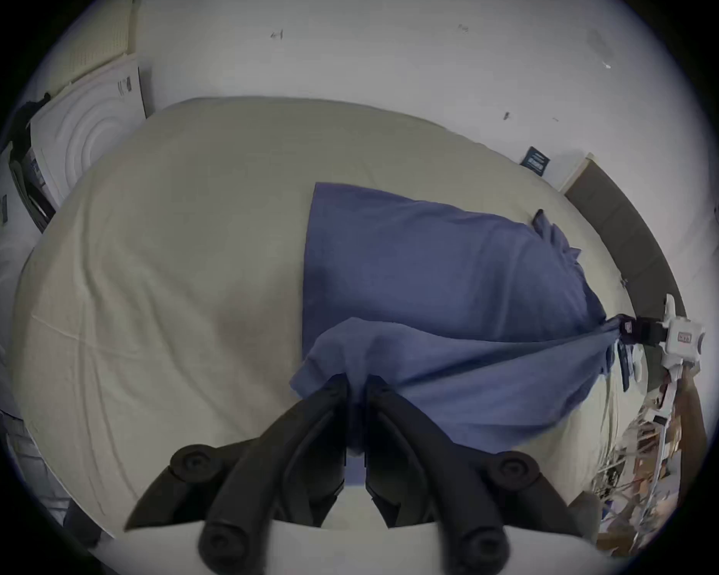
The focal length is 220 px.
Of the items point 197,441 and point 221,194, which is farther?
point 221,194

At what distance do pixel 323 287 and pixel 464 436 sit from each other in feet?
0.62

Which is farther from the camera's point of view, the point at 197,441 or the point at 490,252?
the point at 490,252

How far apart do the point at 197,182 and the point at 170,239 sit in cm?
11.1

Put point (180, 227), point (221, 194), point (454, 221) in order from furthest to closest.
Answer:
point (454, 221) > point (221, 194) > point (180, 227)

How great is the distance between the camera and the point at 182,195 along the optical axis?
21.3 cm

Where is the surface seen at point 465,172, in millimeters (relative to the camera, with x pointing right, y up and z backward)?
(252, 273, -431)

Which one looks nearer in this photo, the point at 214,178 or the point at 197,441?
the point at 197,441

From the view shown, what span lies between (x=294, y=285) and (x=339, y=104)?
2.366ft

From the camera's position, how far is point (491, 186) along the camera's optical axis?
433 mm

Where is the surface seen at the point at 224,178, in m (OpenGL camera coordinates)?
(-0.189, 0.152, -0.242)

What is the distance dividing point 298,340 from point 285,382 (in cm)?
3.5

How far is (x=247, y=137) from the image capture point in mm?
316

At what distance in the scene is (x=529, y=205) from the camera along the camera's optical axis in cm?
46.3

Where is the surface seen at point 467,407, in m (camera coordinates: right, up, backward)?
(0.095, -0.105, -0.157)

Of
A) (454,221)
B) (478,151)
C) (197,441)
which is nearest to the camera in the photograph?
(197,441)

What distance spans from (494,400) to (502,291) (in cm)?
13.3

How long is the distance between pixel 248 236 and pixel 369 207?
0.478ft

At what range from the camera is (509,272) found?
251 mm

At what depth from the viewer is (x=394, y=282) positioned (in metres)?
0.21

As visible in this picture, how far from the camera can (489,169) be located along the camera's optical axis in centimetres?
51.3

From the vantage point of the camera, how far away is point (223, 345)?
14.8cm

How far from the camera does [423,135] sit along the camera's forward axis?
0.52m
